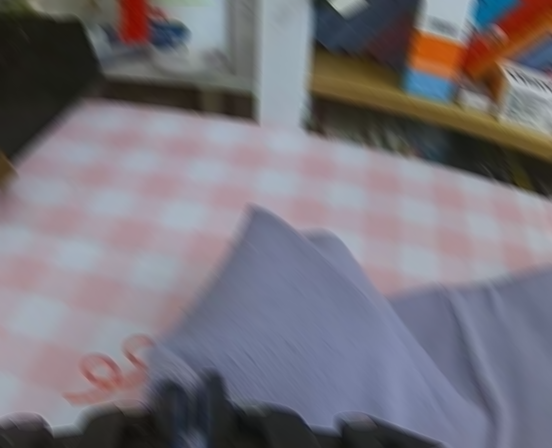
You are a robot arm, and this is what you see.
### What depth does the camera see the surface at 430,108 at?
15.0 inches.

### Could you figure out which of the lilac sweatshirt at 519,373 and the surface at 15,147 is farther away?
The surface at 15,147.

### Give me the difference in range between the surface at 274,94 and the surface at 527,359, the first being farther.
5.9 inches.

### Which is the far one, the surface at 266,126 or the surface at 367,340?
The surface at 266,126.

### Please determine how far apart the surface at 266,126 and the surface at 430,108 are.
5.4 inches.

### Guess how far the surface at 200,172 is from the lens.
13.6 inches.

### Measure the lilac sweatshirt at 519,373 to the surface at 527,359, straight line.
0.5 inches.

